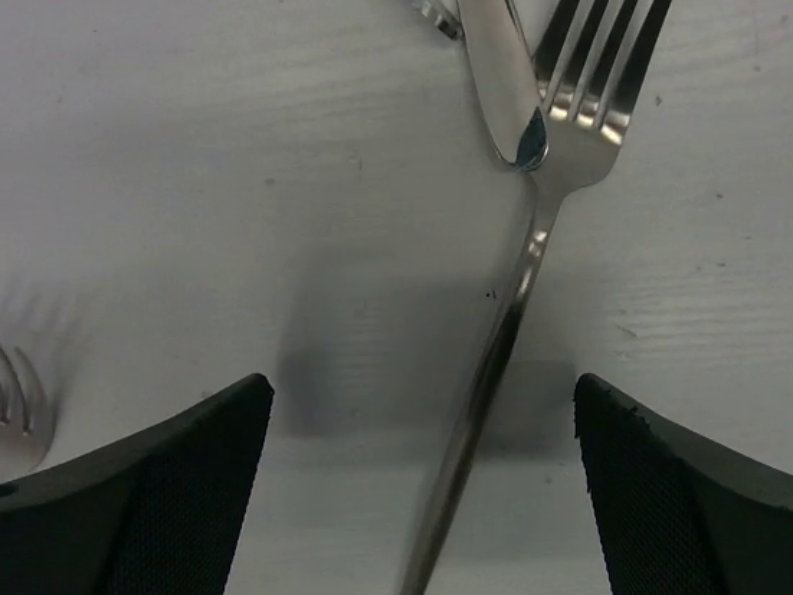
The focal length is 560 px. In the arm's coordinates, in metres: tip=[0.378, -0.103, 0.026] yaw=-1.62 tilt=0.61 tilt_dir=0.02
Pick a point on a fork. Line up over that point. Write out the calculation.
Fork: at (13, 408)
Where the gripper would land: (418, 399)
Gap right in the image ≈ -0.118 m
Gap up in the image ≈ -0.006 m
Image right, in the arm's axes = (cos(yaw), sin(yaw)) = (cos(-1.62), sin(-1.62)) = (-0.049, -0.999)
Image up, in the arm's axes = (-sin(yaw), cos(yaw)) = (0.999, -0.049)
Move = gap right × image right + gap up × image up = -0.118 × (-0.049, -0.999) + (-0.006) × (0.999, -0.049) = (0.000, 0.118) m
Target = tip + move = (0.378, -0.103) + (0.000, 0.118) = (0.378, 0.015) m
Length of the move = √(0.000² + 0.118²) = 0.118 m
Lined up to begin with (within 0.02 m)? 0.118 ≥ 0.02, so no
